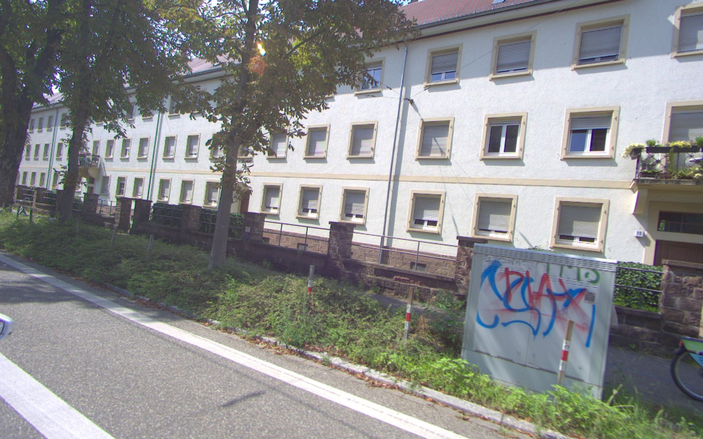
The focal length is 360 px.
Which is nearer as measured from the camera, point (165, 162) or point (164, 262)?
point (164, 262)

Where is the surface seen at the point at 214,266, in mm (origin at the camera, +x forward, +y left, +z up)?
(6525, 2500, -655)

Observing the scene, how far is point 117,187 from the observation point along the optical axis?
97.0 feet

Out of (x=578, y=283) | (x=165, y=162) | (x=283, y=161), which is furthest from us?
(x=165, y=162)

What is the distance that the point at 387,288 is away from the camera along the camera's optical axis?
9004mm

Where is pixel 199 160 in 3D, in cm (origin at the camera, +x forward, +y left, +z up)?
(2384, 1016, 441)

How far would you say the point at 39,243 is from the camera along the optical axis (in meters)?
8.70

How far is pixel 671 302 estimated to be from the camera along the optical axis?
6.17 metres

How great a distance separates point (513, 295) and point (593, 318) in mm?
774

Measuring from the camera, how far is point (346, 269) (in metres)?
9.75

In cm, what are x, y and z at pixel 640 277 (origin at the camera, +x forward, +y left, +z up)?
(688, -547, -87)

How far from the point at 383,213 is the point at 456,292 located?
8.31 m

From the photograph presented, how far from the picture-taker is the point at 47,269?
7617 millimetres

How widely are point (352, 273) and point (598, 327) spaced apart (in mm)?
6518

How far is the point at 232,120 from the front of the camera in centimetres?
656

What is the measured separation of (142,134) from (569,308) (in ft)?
104

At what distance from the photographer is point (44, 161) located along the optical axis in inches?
1514

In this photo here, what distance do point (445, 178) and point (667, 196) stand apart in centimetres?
695

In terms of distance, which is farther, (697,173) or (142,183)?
(142,183)

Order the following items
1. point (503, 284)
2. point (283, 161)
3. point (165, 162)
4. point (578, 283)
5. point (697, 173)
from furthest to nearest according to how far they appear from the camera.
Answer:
point (165, 162) → point (283, 161) → point (697, 173) → point (503, 284) → point (578, 283)

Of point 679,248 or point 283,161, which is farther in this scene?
point 283,161

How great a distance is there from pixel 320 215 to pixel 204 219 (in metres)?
5.38

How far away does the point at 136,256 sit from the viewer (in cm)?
742
